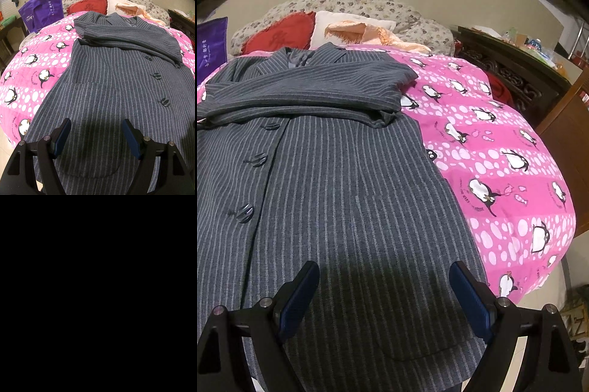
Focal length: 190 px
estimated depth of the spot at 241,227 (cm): 12
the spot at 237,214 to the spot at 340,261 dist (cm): 11
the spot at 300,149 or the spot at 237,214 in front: spot at 237,214
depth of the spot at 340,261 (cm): 14
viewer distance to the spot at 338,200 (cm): 17
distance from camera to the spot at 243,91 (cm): 23
